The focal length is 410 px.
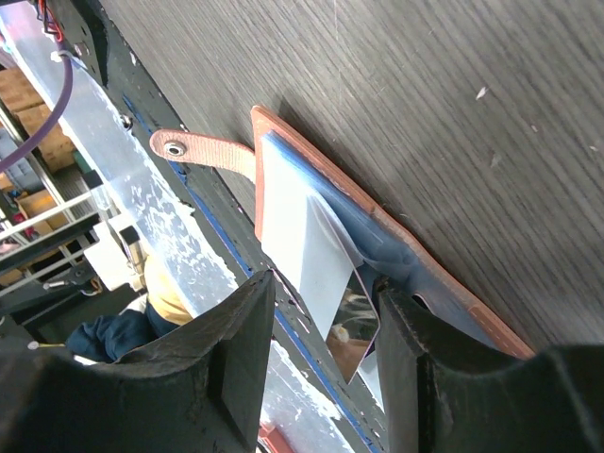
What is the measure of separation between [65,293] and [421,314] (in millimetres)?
1044

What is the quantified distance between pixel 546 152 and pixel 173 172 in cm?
26.9

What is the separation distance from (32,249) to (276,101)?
145.54 inches

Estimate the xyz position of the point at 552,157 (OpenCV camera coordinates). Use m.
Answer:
(0.051, -0.014, 0.079)

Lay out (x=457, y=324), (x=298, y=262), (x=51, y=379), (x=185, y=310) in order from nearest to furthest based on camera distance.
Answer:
(x=51, y=379)
(x=457, y=324)
(x=298, y=262)
(x=185, y=310)

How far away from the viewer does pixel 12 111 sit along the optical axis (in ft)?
11.52

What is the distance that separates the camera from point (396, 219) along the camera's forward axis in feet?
0.43

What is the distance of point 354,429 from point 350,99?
25.8 centimetres

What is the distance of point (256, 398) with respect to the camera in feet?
0.37

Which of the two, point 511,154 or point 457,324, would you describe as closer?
point 511,154

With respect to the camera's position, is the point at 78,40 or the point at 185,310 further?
the point at 185,310

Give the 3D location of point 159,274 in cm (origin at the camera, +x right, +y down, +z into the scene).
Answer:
(-27.0, 9.1, 79.7)

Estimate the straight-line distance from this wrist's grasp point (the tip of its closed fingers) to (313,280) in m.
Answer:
0.02

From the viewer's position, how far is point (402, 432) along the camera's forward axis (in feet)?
0.28

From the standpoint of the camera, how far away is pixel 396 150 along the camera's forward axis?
0.11m

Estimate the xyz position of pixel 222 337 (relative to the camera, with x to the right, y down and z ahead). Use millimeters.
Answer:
(-17, 24, 87)

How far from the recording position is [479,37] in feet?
0.26

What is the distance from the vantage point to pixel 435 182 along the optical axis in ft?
0.35

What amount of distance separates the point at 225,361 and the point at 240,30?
0.386 feet

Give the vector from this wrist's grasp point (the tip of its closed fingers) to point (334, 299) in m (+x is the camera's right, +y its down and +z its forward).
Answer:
(0.006, 0.009, 0.013)

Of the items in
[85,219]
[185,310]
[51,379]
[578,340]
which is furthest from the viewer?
[85,219]

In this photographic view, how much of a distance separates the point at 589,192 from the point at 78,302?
1109 mm

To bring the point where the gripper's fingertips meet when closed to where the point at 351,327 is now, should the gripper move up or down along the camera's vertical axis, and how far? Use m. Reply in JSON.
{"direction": "down", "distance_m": 0.020}

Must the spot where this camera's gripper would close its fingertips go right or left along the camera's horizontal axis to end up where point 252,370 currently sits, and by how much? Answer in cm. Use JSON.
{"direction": "left", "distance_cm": 2.0}

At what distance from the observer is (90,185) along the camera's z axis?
71.6 cm

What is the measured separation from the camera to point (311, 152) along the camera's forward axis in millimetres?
137

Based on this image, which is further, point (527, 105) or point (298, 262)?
point (298, 262)
